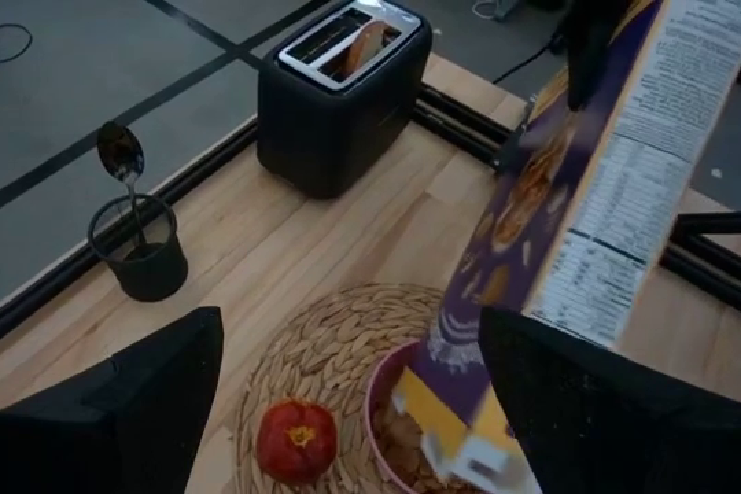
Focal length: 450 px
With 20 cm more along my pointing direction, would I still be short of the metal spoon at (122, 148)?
yes
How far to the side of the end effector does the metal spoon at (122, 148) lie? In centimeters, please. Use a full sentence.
The left/right displacement of the metal spoon at (122, 148) relative to the tool tip is 20.8 cm to the left.
